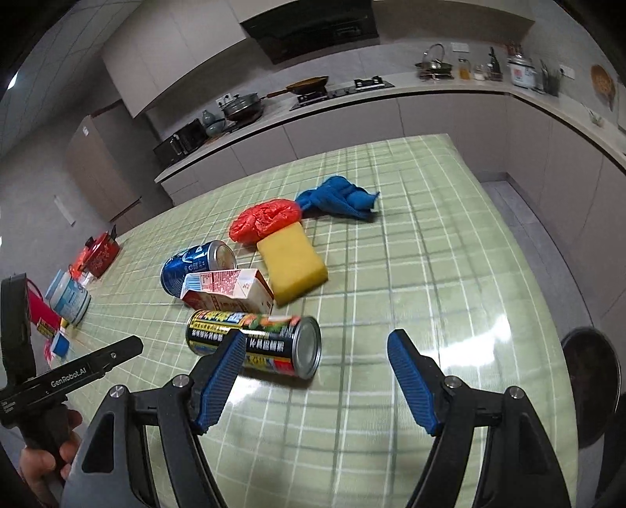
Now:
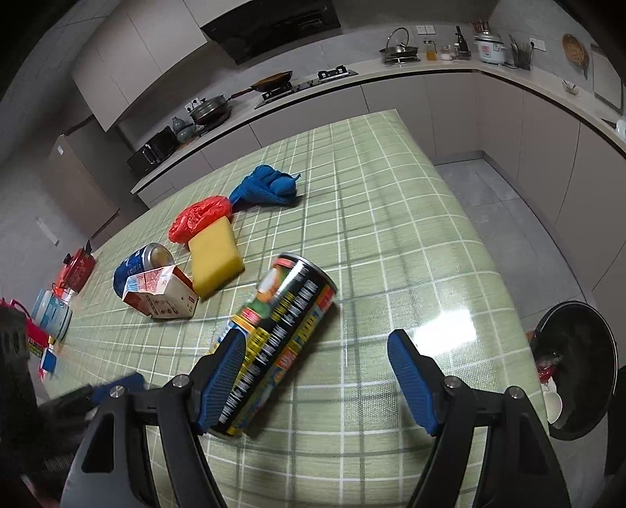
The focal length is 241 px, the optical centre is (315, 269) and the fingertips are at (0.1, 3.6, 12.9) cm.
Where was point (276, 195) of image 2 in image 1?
[355, 209]
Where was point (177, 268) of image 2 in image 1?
[258, 272]
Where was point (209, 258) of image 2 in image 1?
[290, 264]
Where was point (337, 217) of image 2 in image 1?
[416, 239]
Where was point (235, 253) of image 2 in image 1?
[321, 261]
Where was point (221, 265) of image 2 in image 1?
[307, 272]
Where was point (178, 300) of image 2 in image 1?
[258, 306]
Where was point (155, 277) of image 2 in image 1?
[229, 278]
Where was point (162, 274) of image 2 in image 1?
[240, 277]
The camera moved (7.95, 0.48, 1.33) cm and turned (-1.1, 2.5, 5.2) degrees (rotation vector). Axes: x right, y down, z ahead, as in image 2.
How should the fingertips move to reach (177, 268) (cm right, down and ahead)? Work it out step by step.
In image 1: (258, 272)
Lens distortion: too large to triangulate
Depth by eye: about 22.9 cm
Right of the camera: about -14.8 cm
Down from the camera: about -0.1 cm
From the fingertips = (right, down, depth) - fingertips = (-14.8, -0.1, 22.9) - (0.1, 3.6, 12.9) = (-14.9, -3.7, 10.0) cm
Between the fingers? no
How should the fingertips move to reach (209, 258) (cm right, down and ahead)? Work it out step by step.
In image 1: (290, 264)
Lens distortion: too large to triangulate
Depth by eye: about 25.3 cm
Right of the camera: about -11.9 cm
Down from the camera: about -1.2 cm
From the fingertips = (right, down, depth) - fingertips = (-11.9, -1.2, 25.3) - (0.1, 3.6, 12.9) = (-12.0, -4.8, 12.4) cm
Between the fingers? no
